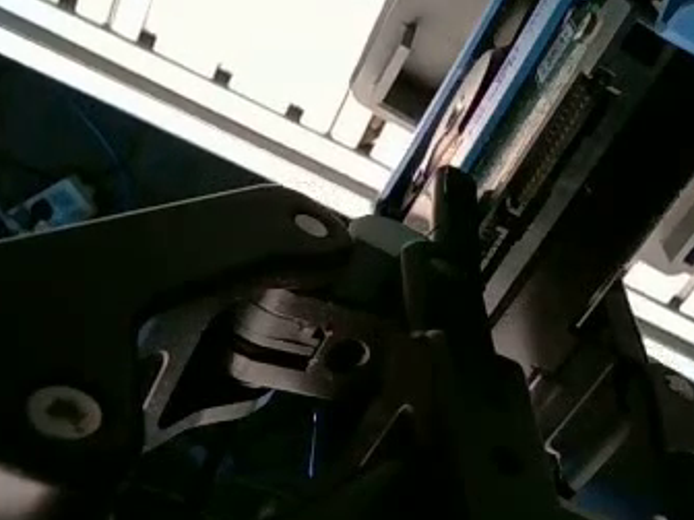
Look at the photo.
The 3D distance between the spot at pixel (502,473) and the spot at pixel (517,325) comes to 4.8 centimetres.
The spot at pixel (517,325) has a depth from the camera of 12.7 centimetres.
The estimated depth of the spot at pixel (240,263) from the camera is 10.2 centimetres.
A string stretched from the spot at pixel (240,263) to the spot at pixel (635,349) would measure 6.8 centimetres.
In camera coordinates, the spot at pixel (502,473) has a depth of 8.2 centimetres.
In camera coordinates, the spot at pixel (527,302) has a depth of 12.5 centimetres.
